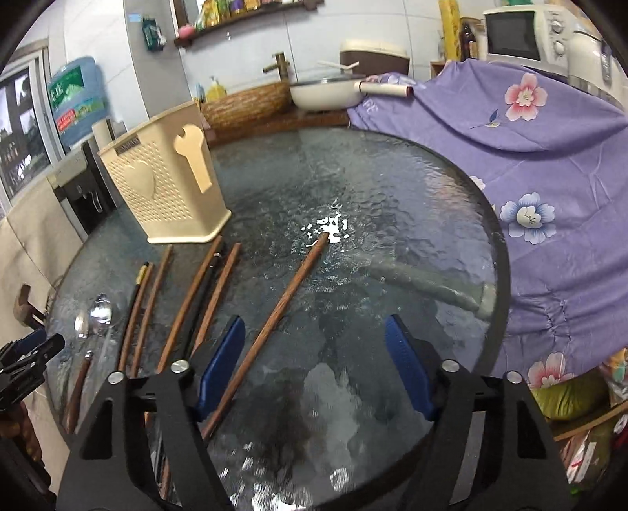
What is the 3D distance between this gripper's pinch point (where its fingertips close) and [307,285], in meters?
0.068

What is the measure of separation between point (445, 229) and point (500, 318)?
111mm

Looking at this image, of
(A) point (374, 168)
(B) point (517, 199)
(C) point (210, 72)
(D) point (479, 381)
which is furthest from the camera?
(C) point (210, 72)

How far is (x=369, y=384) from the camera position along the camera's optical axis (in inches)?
5.09

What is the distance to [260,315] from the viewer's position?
0.181 meters

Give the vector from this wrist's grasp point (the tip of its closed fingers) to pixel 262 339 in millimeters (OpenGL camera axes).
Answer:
(-37, -24, -32)

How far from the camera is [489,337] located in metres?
0.130

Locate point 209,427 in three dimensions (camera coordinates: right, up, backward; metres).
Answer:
(-0.066, -0.111, -0.115)

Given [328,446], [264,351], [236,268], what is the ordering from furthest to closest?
[236,268] → [264,351] → [328,446]

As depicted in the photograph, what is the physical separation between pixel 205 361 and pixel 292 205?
240 mm

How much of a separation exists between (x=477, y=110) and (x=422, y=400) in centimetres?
80.6

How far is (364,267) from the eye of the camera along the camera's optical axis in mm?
202

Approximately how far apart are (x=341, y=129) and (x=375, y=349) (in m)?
0.540

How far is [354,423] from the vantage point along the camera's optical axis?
112 millimetres

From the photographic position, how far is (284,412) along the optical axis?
0.123 m

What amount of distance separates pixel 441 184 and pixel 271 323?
27.3 cm

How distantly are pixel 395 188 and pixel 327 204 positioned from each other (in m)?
0.092

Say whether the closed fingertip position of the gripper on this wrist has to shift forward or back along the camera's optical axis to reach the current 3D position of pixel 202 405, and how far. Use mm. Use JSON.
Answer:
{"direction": "back", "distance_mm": 72}

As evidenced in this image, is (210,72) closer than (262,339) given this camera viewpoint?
No

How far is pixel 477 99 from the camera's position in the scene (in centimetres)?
52.1

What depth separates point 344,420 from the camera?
4.51 inches

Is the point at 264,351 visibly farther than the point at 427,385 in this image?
Yes

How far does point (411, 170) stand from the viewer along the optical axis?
32.3cm

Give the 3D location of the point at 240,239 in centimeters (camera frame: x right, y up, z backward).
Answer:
(-8.1, 1.5, -25.9)

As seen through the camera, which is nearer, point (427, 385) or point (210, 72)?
point (427, 385)

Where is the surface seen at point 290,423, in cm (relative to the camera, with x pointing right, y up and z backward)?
(-1.4, -10.0, -11.7)

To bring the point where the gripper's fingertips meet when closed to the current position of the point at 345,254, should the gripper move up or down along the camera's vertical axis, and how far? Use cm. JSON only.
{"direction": "up", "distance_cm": 3.6}
